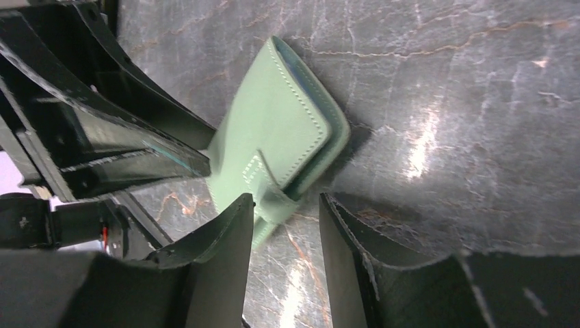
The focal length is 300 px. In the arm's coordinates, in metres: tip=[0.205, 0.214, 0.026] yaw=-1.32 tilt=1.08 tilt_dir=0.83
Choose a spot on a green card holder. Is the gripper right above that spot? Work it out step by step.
Green card holder: at (278, 141)
Where the gripper would land: (286, 198)
Error right in the image ≈ -0.003 m
Error up in the image ≈ 0.029 m
Image right, in the arm's axes = (cos(yaw), sin(yaw)) = (cos(-1.32), sin(-1.32)) = (0.248, -0.969)
Image up, in the arm's axes = (-sin(yaw), cos(yaw)) = (0.969, 0.248)
Move = error right × image right + error up × image up = -0.003 × (0.248, -0.969) + 0.029 × (0.969, 0.248) = (0.027, 0.010) m
Target = tip + move = (0.205, 0.214) + (0.027, 0.010) = (0.232, 0.224) m
Distance to move = √(0.027² + 0.010²) = 0.029 m
Lined up (within 0.02 m)? 0.029 ≥ 0.02, so no
